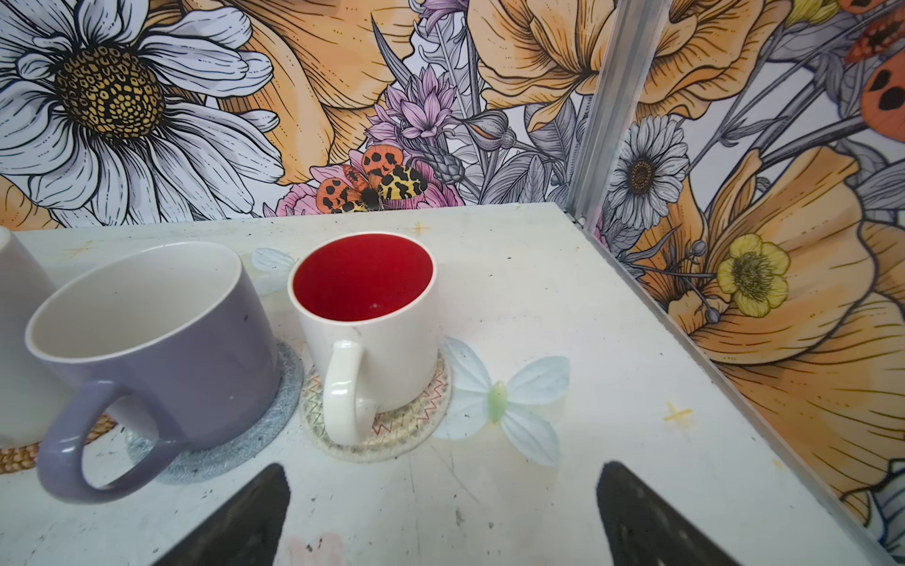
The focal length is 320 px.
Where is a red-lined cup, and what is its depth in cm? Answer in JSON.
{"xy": [363, 295], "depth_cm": 22.9}
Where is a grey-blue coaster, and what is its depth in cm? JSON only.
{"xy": [196, 466], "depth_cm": 18.3}
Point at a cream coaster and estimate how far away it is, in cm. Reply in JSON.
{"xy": [403, 427], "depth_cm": 20.3}
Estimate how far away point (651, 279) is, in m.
0.382
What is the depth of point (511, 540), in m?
0.165
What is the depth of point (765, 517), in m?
0.175
